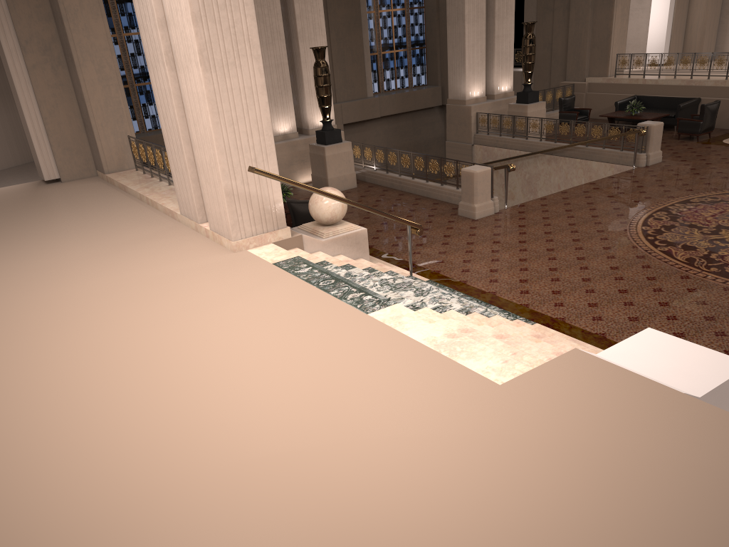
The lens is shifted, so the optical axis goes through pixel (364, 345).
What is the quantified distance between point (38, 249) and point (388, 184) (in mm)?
7377

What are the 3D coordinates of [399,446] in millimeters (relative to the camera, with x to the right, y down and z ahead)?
(203, 596, 3691)

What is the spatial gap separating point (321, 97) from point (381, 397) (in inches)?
396

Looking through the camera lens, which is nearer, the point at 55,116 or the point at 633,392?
the point at 633,392

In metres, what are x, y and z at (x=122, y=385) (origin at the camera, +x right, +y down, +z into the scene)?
(-1.78, 0.30, 4.63)

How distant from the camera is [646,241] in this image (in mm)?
9147

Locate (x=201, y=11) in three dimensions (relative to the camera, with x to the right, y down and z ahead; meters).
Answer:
(-1.60, -3.26, 6.12)

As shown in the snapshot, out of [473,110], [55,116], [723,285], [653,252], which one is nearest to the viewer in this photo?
[723,285]

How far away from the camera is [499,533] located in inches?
119

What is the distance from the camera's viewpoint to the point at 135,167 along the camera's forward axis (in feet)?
37.6

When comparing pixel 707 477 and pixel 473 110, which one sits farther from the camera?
pixel 473 110

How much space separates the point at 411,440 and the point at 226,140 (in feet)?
14.4

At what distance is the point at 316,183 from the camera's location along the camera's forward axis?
13.5 m

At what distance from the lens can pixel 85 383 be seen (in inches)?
185

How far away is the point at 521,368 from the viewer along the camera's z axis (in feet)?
14.3

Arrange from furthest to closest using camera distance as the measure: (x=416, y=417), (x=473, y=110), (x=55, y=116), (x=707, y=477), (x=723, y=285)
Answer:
(x=473, y=110)
(x=55, y=116)
(x=723, y=285)
(x=416, y=417)
(x=707, y=477)

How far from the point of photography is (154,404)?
435 centimetres

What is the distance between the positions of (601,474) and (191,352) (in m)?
3.21

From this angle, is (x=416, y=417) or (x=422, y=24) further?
(x=422, y=24)

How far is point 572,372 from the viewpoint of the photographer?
4.26m

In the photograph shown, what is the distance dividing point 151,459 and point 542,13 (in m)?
20.2

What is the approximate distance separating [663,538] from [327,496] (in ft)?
5.41

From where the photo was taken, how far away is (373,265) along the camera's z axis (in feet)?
26.0
